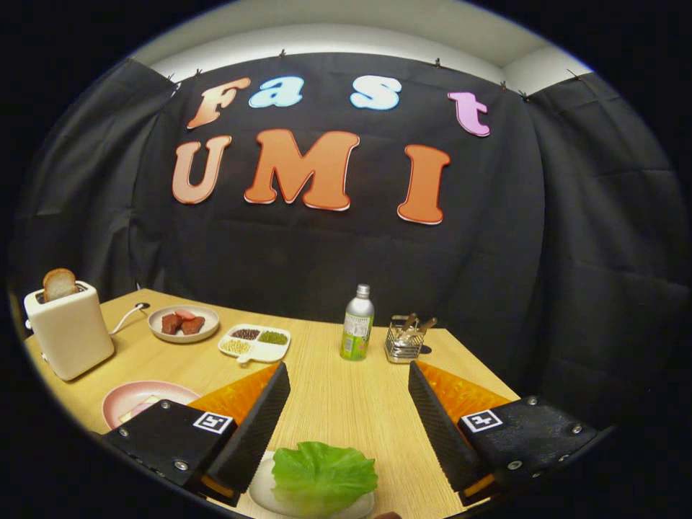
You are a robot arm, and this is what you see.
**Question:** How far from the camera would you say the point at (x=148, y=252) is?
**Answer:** around 86.0 cm

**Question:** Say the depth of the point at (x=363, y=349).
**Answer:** around 48.0 cm

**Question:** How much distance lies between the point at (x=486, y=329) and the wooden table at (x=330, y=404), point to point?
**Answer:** around 74.3 cm

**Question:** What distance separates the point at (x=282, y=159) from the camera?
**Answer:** around 76.1 cm

